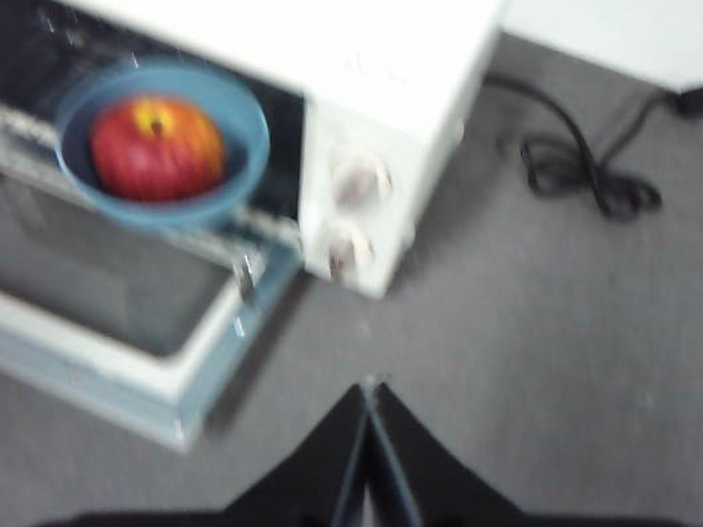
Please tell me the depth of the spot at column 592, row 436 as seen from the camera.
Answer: About 436 mm.
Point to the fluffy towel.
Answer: This image doesn't seem to have a fluffy towel in it.
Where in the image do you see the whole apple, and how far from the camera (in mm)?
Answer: column 159, row 148, 338 mm
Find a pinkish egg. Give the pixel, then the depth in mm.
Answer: I don't see a pinkish egg.
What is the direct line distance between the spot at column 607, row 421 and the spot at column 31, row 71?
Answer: Just about 516 mm.
